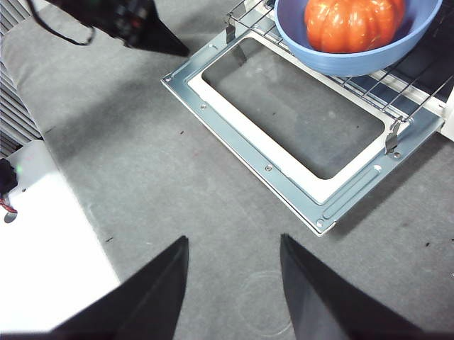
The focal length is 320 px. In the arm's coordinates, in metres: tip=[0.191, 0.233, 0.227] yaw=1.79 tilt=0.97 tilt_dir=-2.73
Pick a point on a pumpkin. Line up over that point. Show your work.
Pumpkin: at (352, 23)
Going straight down, the gripper lands at: (292, 321)
Error right in the picture ≈ 0.084 m
Error up in the picture ≈ 0.205 m
Picture right, in the arm's axes = (cos(yaw), sin(yaw)) = (cos(1.79), sin(1.79)) = (-0.217, 0.976)
Picture up, in the arm's axes = (-sin(yaw), cos(yaw)) = (-0.976, -0.217)
Move = error right · picture right + error up · picture up = 0.084 · (-0.217, 0.976) + 0.205 · (-0.976, -0.217) = (-0.218, 0.037) m
Goal = tip + move = (0.191, 0.233) + (-0.218, 0.037) = (-0.027, 0.270) m
Length of the move = √((-0.218)² + 0.037²) = 0.221 m
Lined up to begin with (within 0.02 m)? 0.221 ≥ 0.02, so no
